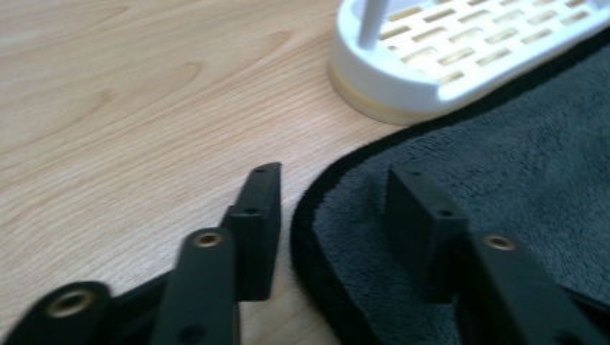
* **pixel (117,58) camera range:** 0.151 meters
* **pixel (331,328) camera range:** 0.093 meters
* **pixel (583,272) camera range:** 0.089 meters
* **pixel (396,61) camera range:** 0.118 meters
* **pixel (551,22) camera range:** 0.159 meters
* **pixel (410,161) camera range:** 0.106 meters
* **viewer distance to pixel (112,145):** 0.124 meters
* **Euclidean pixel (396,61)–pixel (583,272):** 0.089 meters
